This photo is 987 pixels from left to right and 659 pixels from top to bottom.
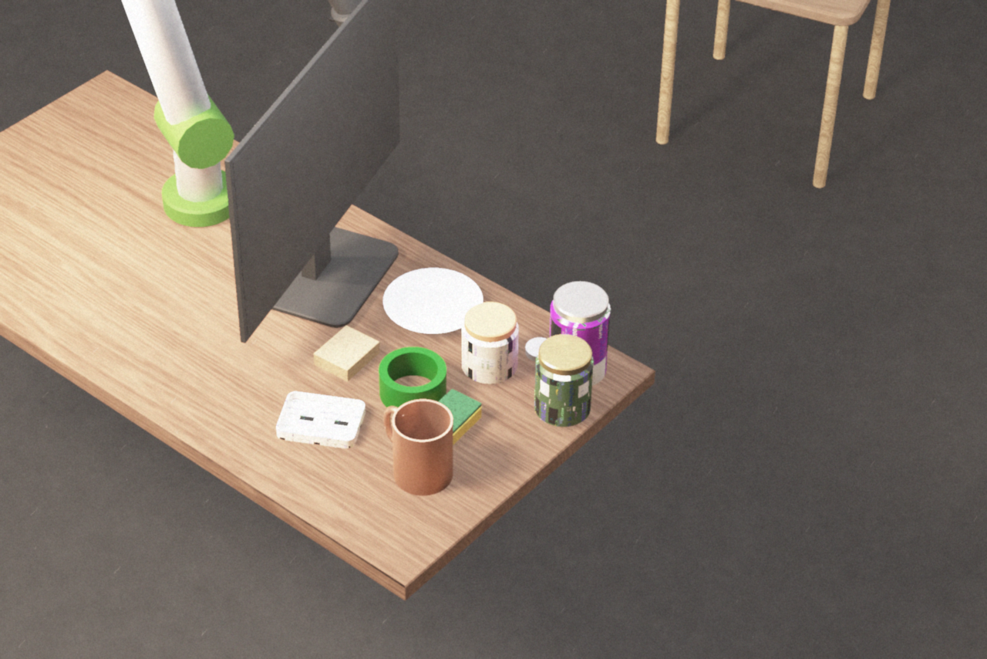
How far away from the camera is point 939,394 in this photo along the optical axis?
4299 millimetres

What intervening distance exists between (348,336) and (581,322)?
1.240ft

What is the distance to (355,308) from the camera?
3342mm

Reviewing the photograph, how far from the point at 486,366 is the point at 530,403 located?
0.09 meters

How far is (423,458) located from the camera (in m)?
3.00

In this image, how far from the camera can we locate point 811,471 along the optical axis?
4.13 meters

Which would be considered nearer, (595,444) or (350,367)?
(350,367)

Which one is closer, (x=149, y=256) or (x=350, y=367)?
(x=350, y=367)

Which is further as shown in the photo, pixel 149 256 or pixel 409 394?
pixel 149 256

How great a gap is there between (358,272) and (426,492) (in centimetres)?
49.6

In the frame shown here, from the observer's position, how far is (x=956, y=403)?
427.9 cm

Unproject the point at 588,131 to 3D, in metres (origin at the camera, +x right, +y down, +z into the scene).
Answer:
(0.221, -0.460, 4.951)

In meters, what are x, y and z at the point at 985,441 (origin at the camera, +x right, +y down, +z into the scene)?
(0.971, 0.220, 4.201)

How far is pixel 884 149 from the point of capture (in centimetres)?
491.4

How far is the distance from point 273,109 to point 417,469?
0.55 meters

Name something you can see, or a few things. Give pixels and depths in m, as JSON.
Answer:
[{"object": "jar", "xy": [490, 343], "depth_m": 3.173}, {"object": "tray", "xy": [321, 420], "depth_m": 3.163}]

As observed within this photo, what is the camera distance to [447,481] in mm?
3061

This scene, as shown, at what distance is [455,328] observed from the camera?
3.30 m
